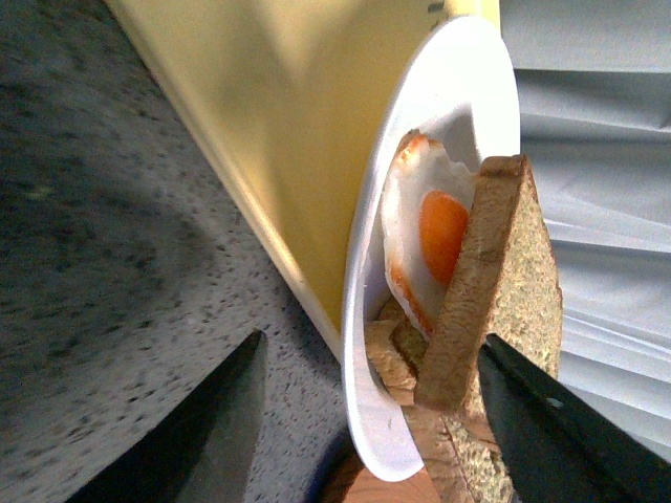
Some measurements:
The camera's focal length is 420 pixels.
Depth reading at the surface at column 86, row 19?
(A) 0.018 m
(B) 0.082 m
(C) 0.038 m
(D) 0.176 m
Answer:
(B) 0.082 m
Which is at a greater distance from the camera, the surface at column 557, row 87 or the surface at column 312, row 283?
(A) the surface at column 557, row 87
(B) the surface at column 312, row 283
Answer:
(A) the surface at column 557, row 87
Taking the surface at column 291, row 176 as the reference, how far behind it is the surface at column 507, row 222 in depth?
(A) 0.015 m
(B) 0.032 m
(C) 0.068 m
Answer:
(B) 0.032 m
